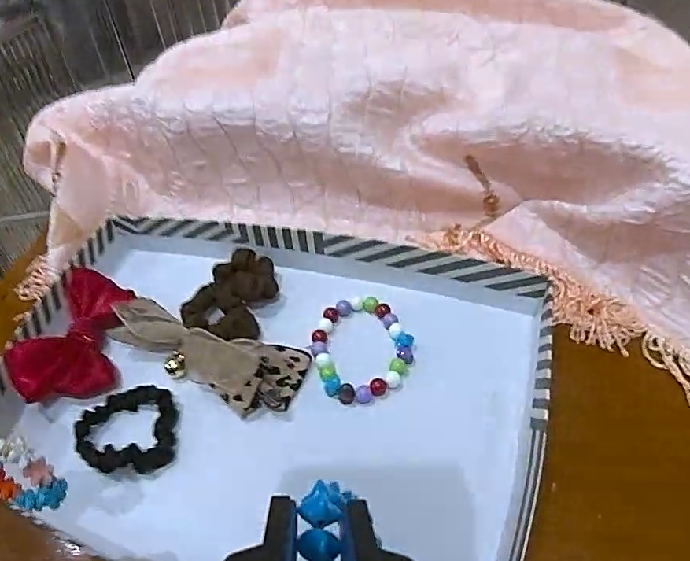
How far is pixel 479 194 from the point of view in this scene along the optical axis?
1.139 feet

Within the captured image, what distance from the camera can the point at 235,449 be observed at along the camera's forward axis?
245mm

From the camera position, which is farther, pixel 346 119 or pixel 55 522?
pixel 346 119

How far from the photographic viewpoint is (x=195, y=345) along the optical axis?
269 millimetres

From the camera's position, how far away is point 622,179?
0.265 metres

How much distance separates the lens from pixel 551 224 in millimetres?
327

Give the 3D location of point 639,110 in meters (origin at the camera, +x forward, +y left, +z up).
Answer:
(0.266, -0.194, 0.124)

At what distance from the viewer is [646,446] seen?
22.8cm

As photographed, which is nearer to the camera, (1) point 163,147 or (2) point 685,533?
(2) point 685,533

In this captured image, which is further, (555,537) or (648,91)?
(648,91)

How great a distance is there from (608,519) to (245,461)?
19.8 centimetres

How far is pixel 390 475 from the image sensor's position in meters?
0.228

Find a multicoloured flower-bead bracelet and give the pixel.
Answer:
(18, 473)

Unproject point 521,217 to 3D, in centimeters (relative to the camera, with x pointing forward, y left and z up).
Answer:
(34.0, -12.9, 5.1)

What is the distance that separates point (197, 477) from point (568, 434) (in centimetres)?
20.8

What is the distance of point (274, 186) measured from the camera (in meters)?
0.385

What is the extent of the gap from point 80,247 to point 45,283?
0.056 m

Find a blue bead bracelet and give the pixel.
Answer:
(321, 551)

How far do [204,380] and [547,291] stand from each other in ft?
0.683
